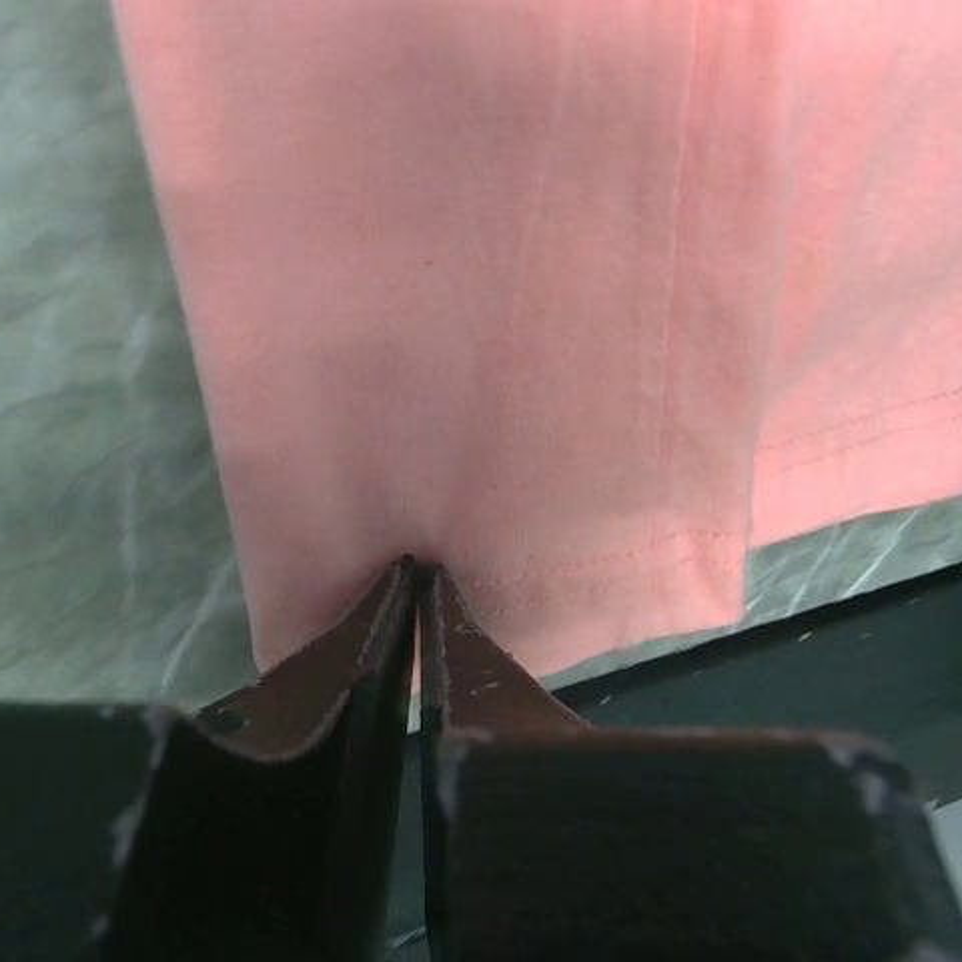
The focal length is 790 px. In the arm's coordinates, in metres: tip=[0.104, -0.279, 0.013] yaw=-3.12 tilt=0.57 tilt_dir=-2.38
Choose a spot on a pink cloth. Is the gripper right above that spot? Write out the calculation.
Pink cloth: at (584, 299)
Where the gripper would land: (405, 565)
Error right in the image ≈ 0.035 m
Error up in the image ≈ 0.048 m
Image right, in the arm's axes = (cos(yaw), sin(yaw)) = (cos(-3.12), sin(-3.12)) = (-1.000, -0.022)
Image up, in the arm's axes = (-sin(yaw), cos(yaw)) = (0.022, -1.000)
Move = error right × image right + error up × image up = 0.035 × (-1.000, -0.022) + 0.048 × (0.022, -1.000) = (-0.034, -0.049) m
Goal = tip + move = (0.104, -0.279) + (-0.034, -0.049) = (0.070, -0.328) m
Length of the move = √((-0.034)² + (-0.049)²) = 0.060 m
Lined up (within 0.02 m)? 0.060 ≥ 0.02, so no
